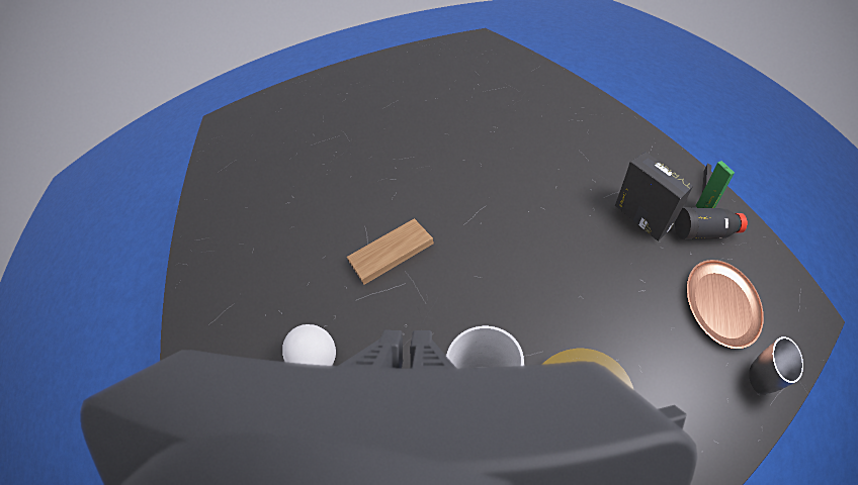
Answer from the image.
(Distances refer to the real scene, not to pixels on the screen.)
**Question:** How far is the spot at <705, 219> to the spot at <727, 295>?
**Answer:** 0.109 m

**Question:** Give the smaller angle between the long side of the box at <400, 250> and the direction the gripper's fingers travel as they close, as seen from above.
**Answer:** 34 degrees

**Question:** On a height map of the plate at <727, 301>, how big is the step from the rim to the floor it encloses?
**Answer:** 0.007 m

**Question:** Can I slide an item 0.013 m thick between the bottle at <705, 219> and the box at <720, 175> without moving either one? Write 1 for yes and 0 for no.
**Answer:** 0

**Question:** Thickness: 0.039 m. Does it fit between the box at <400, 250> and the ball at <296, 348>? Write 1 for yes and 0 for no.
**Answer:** 1

